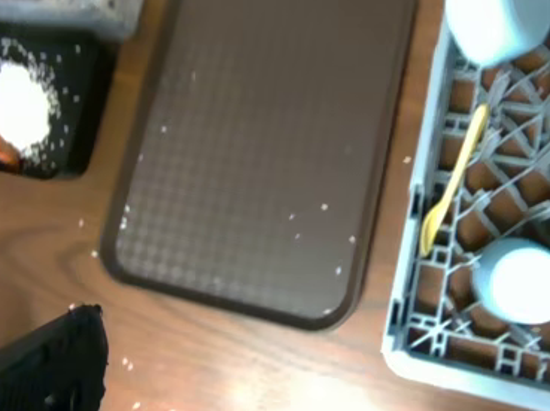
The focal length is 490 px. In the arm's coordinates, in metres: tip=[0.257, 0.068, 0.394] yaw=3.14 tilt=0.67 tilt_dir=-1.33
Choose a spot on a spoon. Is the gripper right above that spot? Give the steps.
Spoon: at (479, 122)
Where the gripper would land: (411, 291)
Offset right in the image ≈ 0.070 m
Offset up in the image ≈ 0.159 m
Image right, in the arm's axes = (cos(yaw), sin(yaw)) = (cos(3.14), sin(3.14)) = (-1.000, 0.002)
Image up, in the arm's axes = (-sin(yaw), cos(yaw)) = (-0.002, -1.000)
Move = offset right × image right + offset up × image up = 0.070 × (-1.000, 0.002) + 0.159 × (-0.002, -1.000) = (-0.070, -0.159) m
Target = tip + move = (0.257, 0.068) + (-0.070, -0.159) = (0.187, -0.091) m
Length of the move = √((-0.070)² + (-0.159)²) = 0.174 m
Lined up (within 0.02 m)? 0.174 ≥ 0.02, so no
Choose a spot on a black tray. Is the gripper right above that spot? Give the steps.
Black tray: at (237, 231)
Where the gripper would land: (411, 291)
Offset right in the image ≈ -0.186 m
Offset up in the image ≈ 0.061 m
Image right, in the arm's axes = (cos(yaw), sin(yaw)) = (cos(3.14), sin(3.14)) = (-1.000, 0.002)
Image up, in the arm's axes = (-sin(yaw), cos(yaw)) = (-0.002, -1.000)
Move = offset right × image right + offset up × image up = -0.186 × (-1.000, 0.002) + 0.061 × (-0.002, -1.000) = (0.186, -0.061) m
Target = tip + move = (0.257, 0.068) + (0.186, -0.061) = (0.443, 0.007) m
Length of the move = √(0.186² + (-0.061)²) = 0.196 m
Lined up (within 0.02 m)? 0.196 ≥ 0.02, so no
